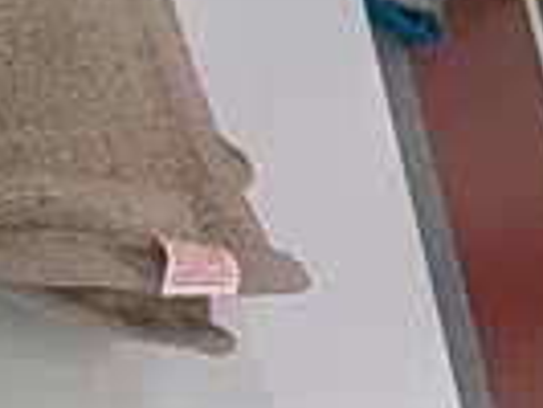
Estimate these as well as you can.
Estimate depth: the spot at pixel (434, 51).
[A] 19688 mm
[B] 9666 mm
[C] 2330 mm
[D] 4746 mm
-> C
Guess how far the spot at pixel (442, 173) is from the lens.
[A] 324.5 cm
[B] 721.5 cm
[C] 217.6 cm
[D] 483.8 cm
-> C
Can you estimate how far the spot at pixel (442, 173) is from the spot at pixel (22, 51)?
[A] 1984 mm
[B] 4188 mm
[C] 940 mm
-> A
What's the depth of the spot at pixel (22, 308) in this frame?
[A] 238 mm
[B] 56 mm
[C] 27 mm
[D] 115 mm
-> A
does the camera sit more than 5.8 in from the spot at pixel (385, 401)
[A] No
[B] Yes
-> B
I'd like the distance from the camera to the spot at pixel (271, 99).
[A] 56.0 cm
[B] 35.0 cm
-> B
